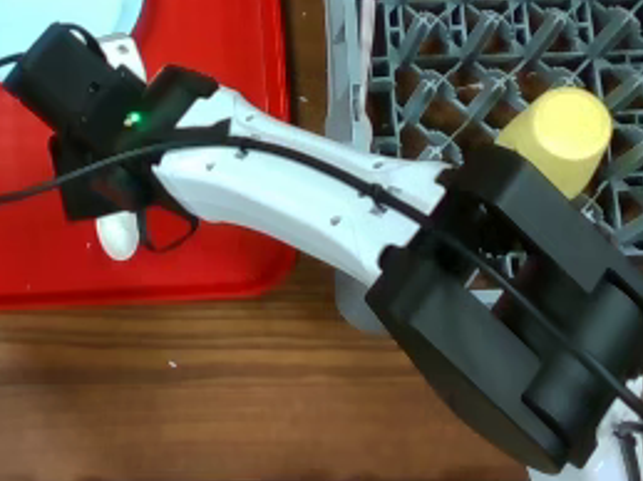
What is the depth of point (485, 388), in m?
0.470
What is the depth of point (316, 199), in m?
0.534
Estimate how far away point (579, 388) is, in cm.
48.5
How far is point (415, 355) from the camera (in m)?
0.495
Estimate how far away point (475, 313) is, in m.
0.471
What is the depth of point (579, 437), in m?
0.492
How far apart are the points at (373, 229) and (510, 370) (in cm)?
8.2
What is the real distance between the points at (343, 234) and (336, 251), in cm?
2.3
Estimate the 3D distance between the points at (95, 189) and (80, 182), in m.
0.012
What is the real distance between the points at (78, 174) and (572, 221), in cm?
40.5
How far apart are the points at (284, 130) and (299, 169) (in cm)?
3.4
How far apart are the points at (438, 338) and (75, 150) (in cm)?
40.0
